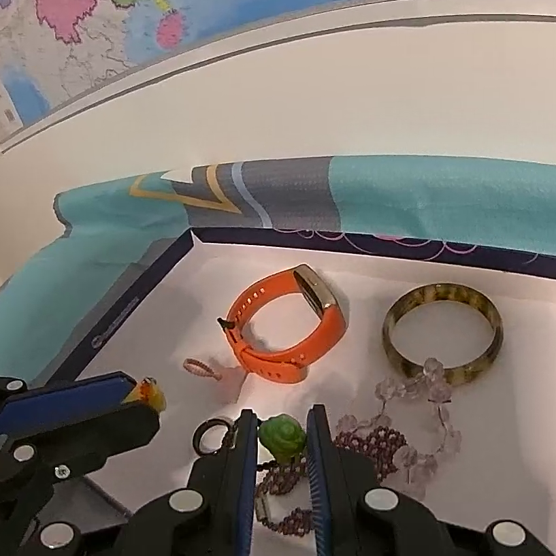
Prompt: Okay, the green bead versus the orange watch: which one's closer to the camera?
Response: Between the green bead and the orange watch, the one closer to the camera is the green bead.

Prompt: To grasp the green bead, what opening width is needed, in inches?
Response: The real width of the green bead is roughly 0.6 inches.

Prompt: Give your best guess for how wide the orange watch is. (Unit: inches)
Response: The span of the orange watch from edge to edge is 2.4 inches.

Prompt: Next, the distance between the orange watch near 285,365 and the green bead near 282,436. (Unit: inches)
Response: The orange watch near 285,365 and the green bead near 282,436 sit about 3.0 inches from each other.

